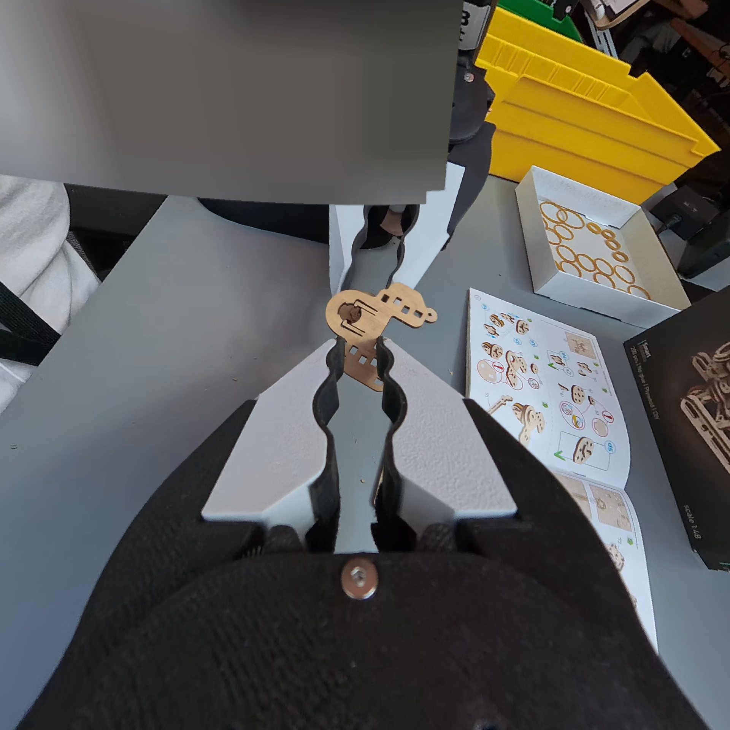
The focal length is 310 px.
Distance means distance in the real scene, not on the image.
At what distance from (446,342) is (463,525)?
21.2 cm

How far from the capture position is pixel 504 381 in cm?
24.5

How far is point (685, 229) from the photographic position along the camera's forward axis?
474mm

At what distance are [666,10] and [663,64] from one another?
87.9cm

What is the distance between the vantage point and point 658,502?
0.797ft

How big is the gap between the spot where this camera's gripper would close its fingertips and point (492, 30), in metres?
0.56

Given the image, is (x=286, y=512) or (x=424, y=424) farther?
(x=424, y=424)

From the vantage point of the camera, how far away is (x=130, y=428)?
0.17 metres

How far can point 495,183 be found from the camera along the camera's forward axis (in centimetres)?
40.6

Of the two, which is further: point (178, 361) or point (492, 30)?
point (492, 30)

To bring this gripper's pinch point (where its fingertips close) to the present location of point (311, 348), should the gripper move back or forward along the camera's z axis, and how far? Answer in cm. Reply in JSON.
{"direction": "forward", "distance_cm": 7.3}

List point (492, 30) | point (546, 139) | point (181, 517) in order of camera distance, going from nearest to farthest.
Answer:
point (181, 517), point (546, 139), point (492, 30)

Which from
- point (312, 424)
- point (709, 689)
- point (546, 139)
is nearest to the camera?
point (312, 424)

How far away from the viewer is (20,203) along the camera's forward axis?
0.643 feet

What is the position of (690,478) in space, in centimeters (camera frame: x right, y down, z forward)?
(25.6, 9.0, 24.1)

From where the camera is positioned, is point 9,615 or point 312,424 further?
point 9,615

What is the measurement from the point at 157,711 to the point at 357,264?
0.27 meters

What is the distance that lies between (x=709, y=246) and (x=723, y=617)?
42.4cm

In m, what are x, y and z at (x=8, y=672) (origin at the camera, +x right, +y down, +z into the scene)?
(-0.144, 0.124, 0.124)

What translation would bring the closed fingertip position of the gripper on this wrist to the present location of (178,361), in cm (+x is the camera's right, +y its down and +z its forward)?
(-11.8, 1.1, 4.4)

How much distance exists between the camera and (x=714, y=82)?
5.685 feet

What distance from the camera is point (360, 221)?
174mm

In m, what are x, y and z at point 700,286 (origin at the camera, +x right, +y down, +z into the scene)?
(0.461, -0.107, 0.420)

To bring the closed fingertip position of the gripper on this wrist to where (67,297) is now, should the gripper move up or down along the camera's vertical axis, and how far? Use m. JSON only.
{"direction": "up", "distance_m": 0.038}

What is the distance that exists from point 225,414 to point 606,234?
0.52 meters

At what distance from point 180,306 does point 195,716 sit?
0.22 metres

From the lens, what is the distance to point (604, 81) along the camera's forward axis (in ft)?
1.54
